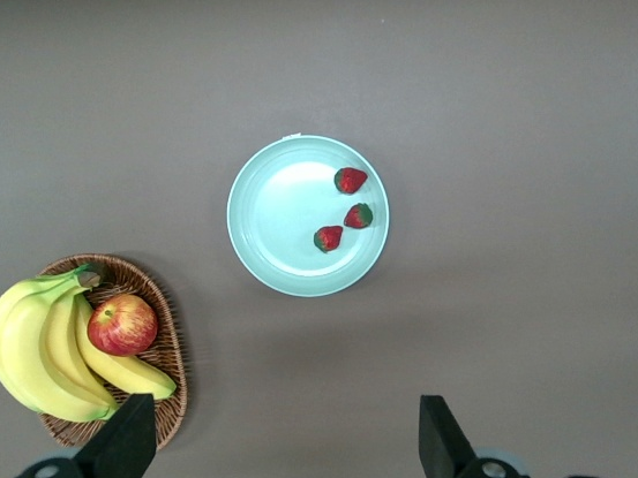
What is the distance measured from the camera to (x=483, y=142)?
553 mm

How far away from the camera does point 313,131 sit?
1.837 ft

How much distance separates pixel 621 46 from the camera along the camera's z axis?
534 mm

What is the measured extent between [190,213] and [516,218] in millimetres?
413

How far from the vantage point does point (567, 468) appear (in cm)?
59.0

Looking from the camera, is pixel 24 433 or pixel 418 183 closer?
pixel 418 183

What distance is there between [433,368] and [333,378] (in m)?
0.13

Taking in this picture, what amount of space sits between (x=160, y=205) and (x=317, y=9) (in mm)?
315

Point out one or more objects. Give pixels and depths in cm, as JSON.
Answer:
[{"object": "strawberries", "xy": [328, 239], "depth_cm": 54.5}, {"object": "plate", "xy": [280, 200], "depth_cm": 56.3}, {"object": "red apple", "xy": [121, 323], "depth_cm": 51.5}, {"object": "brown wicker basket", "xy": [166, 347], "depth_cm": 57.5}]

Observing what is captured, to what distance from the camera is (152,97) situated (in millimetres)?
562

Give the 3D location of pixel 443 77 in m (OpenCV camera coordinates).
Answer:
(0.153, -0.199, 0.547)

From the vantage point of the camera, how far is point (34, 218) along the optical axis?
58.4cm

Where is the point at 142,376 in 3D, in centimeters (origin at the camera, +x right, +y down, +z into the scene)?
(-21.7, 16.9, 54.8)

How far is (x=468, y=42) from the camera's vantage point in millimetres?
541

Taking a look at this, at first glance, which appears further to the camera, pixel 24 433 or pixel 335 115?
pixel 24 433

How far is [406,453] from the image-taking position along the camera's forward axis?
59.6cm

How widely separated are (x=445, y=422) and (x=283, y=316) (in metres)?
0.47

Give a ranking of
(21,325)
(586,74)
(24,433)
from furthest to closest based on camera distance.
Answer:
(24,433), (586,74), (21,325)
